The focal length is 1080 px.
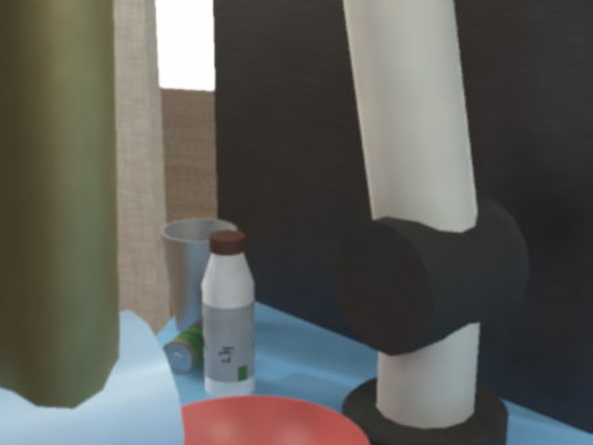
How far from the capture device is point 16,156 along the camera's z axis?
0.457m

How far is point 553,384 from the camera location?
2.931 feet

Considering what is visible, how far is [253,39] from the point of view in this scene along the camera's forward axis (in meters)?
1.075

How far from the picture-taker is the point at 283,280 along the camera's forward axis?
112.0cm

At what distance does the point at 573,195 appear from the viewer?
84.2 cm

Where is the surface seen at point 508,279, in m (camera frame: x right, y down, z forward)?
(0.159, 0.042, 0.800)

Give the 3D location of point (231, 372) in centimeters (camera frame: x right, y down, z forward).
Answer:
(-5.6, 13.0, 93.5)

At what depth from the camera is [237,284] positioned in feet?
3.003

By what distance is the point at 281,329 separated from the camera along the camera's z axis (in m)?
1.087

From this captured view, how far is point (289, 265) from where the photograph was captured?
110.7cm

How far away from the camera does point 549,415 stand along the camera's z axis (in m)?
0.903
